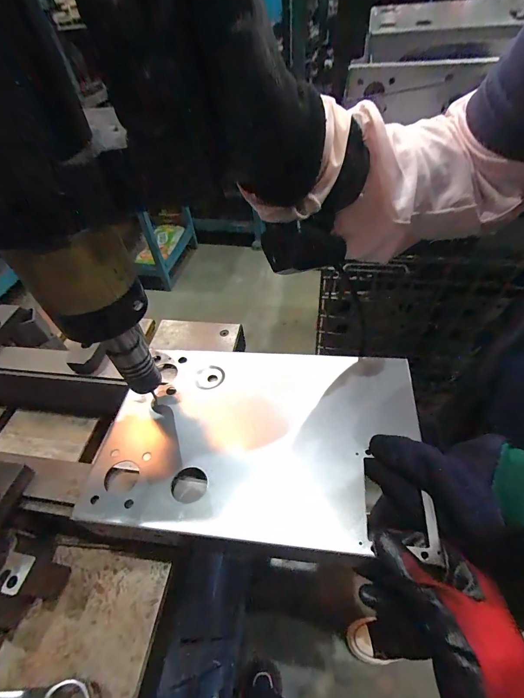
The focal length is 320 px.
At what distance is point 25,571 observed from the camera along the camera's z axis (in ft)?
0.85

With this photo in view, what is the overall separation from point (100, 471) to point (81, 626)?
15.0 cm

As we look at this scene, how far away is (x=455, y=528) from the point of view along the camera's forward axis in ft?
0.79

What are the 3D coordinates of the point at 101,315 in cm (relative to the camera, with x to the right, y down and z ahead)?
(-11.8, -2.0, 24.2)

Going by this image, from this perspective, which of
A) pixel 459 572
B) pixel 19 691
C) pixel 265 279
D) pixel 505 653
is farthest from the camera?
pixel 265 279

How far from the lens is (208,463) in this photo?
0.969 feet

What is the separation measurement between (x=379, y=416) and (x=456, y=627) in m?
0.16

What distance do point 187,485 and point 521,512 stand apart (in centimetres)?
26.9

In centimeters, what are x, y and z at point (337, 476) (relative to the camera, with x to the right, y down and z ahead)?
(6.5, 11.7, 27.4)

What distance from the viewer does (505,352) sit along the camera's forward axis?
0.31 metres

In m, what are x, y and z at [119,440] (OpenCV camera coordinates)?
(-0.142, 0.095, 0.312)

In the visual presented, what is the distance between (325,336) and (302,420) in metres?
0.47

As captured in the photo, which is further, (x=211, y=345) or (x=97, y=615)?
(x=211, y=345)

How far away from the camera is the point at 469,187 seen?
0.886 ft

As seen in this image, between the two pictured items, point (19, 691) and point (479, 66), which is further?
point (479, 66)

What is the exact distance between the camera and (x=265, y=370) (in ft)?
1.20

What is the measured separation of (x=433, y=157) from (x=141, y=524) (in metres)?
0.37

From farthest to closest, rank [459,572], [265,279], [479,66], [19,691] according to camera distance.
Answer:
[265,279], [479,66], [19,691], [459,572]

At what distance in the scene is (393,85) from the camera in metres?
0.54

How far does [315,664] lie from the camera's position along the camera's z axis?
78.2cm

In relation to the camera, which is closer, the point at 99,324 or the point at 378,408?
the point at 99,324

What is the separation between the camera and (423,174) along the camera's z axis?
264 mm

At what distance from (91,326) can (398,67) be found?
58.1 centimetres
